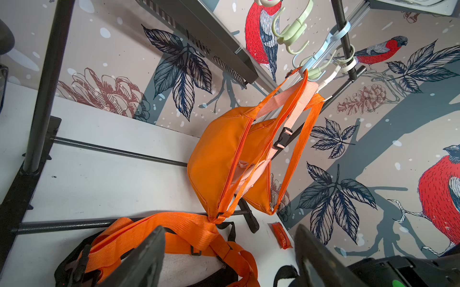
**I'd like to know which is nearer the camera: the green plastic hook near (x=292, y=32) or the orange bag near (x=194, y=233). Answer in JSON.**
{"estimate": "green plastic hook"}

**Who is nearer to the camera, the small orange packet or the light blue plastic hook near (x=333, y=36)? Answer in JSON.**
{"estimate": "light blue plastic hook"}

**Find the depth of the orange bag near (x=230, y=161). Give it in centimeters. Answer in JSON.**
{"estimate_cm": 44.5}

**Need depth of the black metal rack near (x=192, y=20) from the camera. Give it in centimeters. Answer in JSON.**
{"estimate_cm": 36.9}

